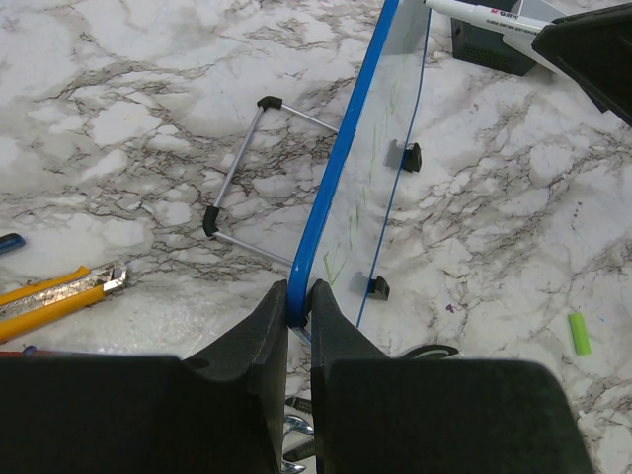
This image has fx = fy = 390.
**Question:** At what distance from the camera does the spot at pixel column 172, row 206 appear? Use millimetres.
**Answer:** 333 mm

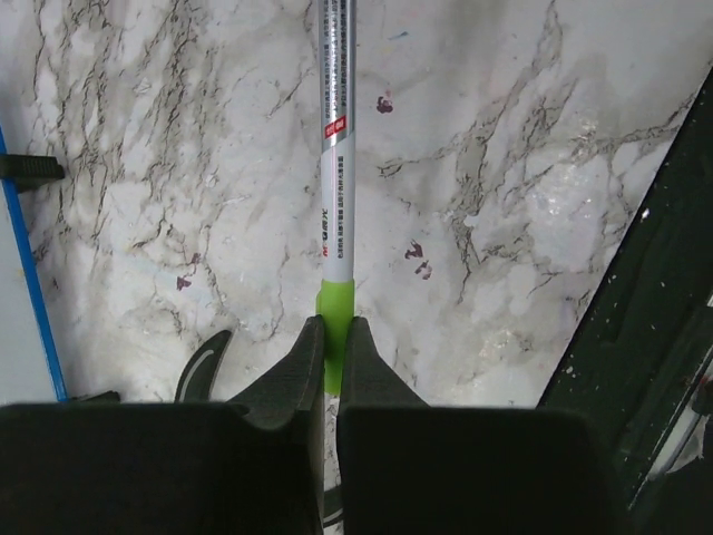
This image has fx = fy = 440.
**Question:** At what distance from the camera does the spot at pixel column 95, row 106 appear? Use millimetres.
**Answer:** 255 mm

